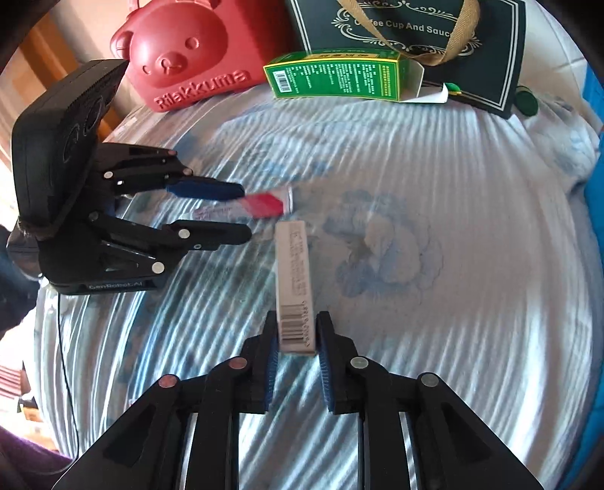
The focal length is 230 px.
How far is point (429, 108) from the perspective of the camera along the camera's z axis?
7.19 inches

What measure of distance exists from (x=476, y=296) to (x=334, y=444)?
114 millimetres

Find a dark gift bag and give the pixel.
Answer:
(415, 22)

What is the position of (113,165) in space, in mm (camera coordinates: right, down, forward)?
(-122, -61, 110)

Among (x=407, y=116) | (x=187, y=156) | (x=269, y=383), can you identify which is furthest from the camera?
(x=187, y=156)

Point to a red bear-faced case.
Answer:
(188,52)

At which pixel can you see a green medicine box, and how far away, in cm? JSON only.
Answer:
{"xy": [335, 74], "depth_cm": 18.8}

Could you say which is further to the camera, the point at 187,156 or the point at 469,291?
the point at 187,156

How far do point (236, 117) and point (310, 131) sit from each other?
4.51 inches

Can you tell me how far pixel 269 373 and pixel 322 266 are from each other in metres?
0.075

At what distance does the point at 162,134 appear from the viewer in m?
0.297

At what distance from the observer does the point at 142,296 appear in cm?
16.1

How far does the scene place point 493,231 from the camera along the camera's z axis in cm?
11.6

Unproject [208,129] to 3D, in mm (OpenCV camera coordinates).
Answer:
(-114, -163, 250)

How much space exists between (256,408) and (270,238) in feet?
0.366

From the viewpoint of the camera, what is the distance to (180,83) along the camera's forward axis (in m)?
0.253

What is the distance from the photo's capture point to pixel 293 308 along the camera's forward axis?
4.34 inches

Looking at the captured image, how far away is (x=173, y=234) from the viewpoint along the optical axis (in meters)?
0.115

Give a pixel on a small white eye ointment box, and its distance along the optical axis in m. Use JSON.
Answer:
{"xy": [292, 264], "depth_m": 0.123}

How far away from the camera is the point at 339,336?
0.313 ft

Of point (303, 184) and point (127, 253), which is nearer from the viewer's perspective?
point (127, 253)

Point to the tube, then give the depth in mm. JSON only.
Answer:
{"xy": [264, 203], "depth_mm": 161}
